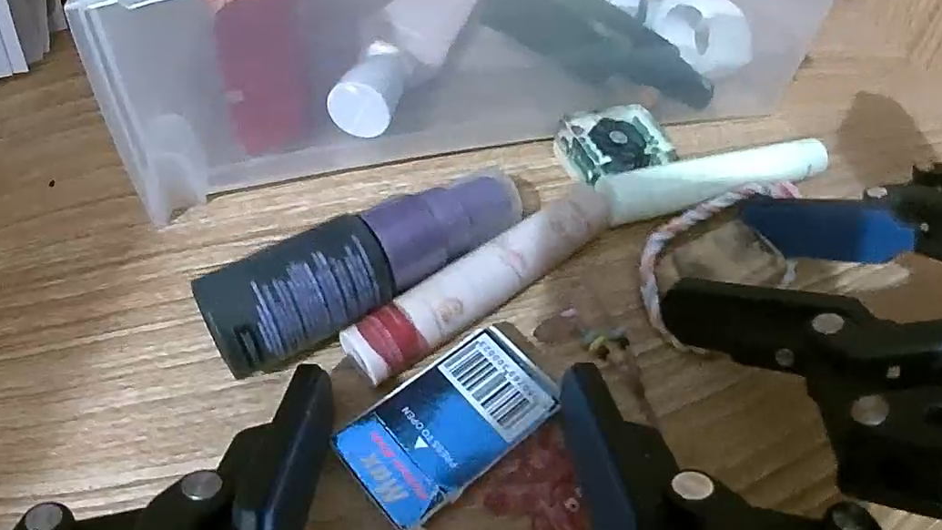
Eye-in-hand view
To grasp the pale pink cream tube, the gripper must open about 1.5 cm.
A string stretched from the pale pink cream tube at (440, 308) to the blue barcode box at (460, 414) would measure 2.6 cm.
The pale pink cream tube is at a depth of 13.2 cm.
